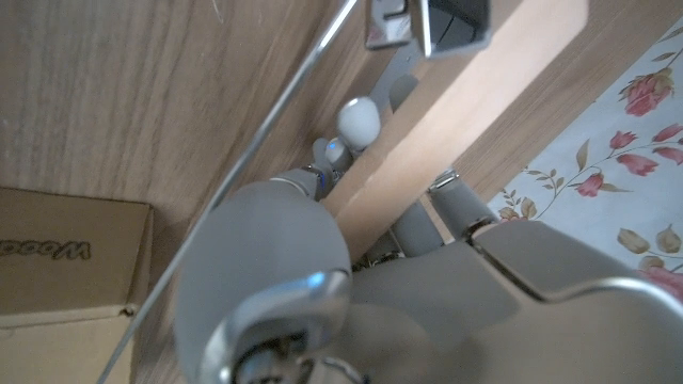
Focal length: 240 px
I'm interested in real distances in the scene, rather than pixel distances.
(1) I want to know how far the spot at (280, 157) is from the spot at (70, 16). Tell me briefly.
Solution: Roughly 10.3 cm.
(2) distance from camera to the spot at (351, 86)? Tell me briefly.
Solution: Approximately 15.5 cm.
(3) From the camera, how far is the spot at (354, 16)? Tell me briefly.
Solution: 13.1 cm, roughly.
